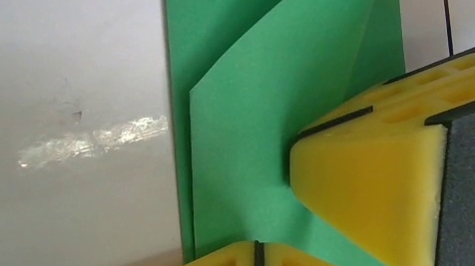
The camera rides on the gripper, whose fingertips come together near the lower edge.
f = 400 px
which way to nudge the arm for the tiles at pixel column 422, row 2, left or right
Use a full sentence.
Relative to my fingers, the tiles at pixel column 422, row 2 are on my right.

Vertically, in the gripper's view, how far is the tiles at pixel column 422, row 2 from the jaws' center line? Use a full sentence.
For the arm to point straight at the tiles at pixel column 422, row 2, its up/down shift in the gripper's own frame is 4.5 cm up.

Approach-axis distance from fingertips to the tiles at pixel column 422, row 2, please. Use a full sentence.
Measured along the approach axis, the fingertips are short of the tiles at pixel column 422, row 2 by 9.0 cm.

